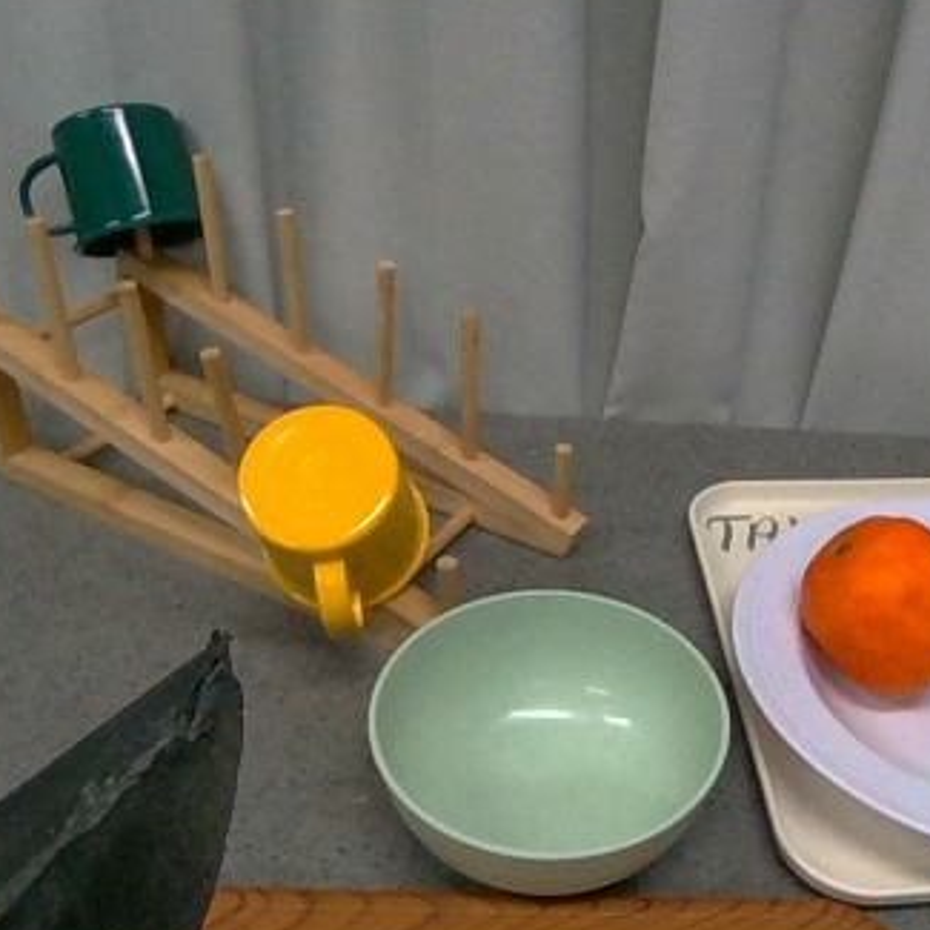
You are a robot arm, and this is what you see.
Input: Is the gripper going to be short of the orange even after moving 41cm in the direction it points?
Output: no
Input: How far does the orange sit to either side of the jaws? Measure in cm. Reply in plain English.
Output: For the orange: 11.0cm to the right.
